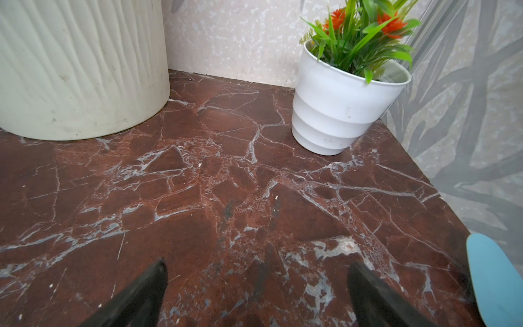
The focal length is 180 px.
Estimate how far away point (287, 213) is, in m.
0.206
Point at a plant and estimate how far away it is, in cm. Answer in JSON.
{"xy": [355, 42], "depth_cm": 18.0}
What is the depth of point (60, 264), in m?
0.145
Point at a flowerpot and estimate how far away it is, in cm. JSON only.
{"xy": [338, 105], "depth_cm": 20.7}
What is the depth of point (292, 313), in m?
0.148
